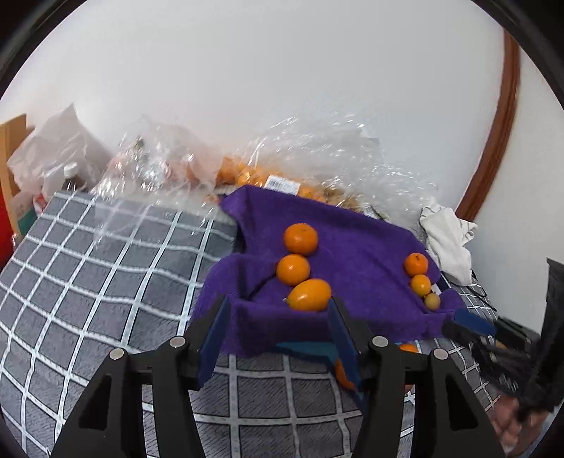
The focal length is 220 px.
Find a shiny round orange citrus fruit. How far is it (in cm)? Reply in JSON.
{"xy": [292, 269], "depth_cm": 20.8}
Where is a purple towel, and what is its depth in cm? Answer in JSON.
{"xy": [361, 253], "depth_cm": 31.4}
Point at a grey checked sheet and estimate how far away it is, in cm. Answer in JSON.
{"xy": [118, 286], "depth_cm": 15.3}
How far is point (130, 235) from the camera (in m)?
0.202
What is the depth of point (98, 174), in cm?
34.2
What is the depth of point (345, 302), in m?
0.224
